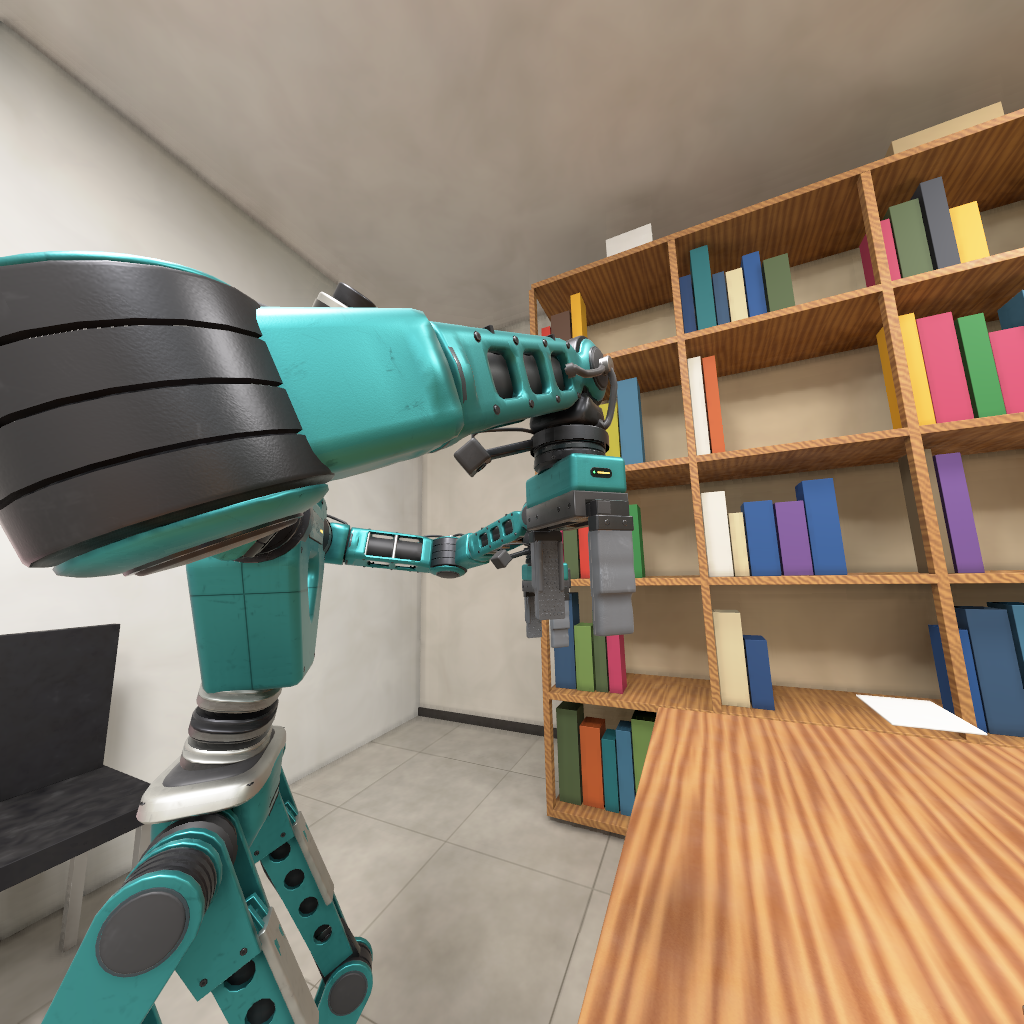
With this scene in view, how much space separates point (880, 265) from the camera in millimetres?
1420

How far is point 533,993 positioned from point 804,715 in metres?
1.20

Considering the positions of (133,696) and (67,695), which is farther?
(133,696)

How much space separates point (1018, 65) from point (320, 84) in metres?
2.76

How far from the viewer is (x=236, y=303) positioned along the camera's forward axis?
12.0cm

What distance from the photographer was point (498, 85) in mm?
1549

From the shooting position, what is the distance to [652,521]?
2072 millimetres

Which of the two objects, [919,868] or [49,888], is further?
[49,888]

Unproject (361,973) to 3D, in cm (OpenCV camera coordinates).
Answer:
(-23.8, 72.9, 61.0)

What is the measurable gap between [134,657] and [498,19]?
8.907ft

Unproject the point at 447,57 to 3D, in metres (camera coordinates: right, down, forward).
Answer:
(-0.244, -1.719, 1.461)

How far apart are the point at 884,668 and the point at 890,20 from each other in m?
2.44

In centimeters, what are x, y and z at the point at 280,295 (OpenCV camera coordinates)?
(-132.3, -123.7, 220.7)

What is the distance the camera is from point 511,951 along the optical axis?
3.623 feet

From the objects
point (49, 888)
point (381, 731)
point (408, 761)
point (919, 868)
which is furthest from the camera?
point (381, 731)

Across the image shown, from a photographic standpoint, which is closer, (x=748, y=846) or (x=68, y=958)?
(x=748, y=846)

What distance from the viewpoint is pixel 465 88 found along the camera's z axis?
5.105 ft

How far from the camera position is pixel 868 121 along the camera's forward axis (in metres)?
1.71

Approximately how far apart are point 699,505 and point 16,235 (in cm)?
264.4

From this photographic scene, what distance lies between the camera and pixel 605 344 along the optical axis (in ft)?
7.58

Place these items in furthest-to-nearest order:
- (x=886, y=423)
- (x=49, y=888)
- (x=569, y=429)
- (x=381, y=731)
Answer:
(x=381, y=731)
(x=886, y=423)
(x=49, y=888)
(x=569, y=429)

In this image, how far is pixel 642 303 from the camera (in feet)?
7.16

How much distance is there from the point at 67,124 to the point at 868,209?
10.003 ft
